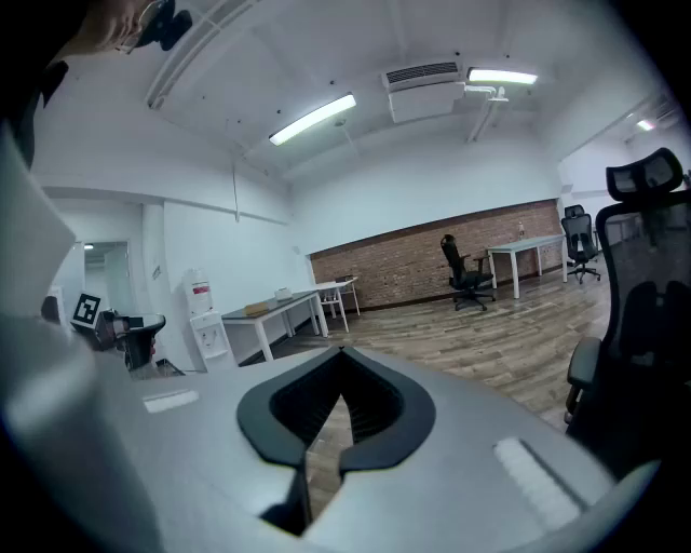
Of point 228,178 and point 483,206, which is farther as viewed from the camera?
point 483,206

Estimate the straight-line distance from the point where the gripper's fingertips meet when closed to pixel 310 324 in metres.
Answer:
3.168

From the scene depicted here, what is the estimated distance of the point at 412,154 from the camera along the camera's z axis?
94.22 inches

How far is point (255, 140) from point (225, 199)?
1067 millimetres

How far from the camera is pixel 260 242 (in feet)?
7.963

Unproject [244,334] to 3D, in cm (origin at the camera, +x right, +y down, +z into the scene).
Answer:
(-131.0, 80.0, 184.8)

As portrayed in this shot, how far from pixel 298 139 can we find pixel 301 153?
359 millimetres

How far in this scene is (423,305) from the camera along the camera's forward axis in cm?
265.4

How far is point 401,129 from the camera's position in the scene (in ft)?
7.064

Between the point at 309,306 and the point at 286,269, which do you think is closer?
the point at 309,306

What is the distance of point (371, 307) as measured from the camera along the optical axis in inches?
121.19

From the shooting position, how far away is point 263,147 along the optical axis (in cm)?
210.1

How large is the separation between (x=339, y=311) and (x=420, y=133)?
375.7cm

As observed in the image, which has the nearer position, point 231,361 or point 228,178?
point 231,361

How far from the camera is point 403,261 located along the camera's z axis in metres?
2.811

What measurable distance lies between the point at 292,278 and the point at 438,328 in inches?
99.92

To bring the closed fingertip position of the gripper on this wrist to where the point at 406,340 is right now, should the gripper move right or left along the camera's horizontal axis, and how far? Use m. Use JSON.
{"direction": "right", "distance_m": 0.700}

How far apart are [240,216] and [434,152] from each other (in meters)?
3.354

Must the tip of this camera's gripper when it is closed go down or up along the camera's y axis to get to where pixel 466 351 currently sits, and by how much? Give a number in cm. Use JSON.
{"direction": "down", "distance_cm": 66.7}

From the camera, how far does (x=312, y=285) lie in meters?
3.040

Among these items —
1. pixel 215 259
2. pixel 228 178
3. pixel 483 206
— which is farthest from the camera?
pixel 483 206

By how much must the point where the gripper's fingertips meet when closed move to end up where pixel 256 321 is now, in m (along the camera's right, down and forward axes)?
(-0.775, 0.374, 1.191)

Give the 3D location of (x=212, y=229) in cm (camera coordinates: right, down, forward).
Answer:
(-165.8, -53.6, 166.5)

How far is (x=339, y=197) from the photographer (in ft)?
9.533

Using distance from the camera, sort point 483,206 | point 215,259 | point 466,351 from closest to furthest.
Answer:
point 466,351 → point 215,259 → point 483,206

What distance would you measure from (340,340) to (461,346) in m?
1.461

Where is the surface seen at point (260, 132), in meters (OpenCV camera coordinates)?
(-1.302, -2.152, 1.874)
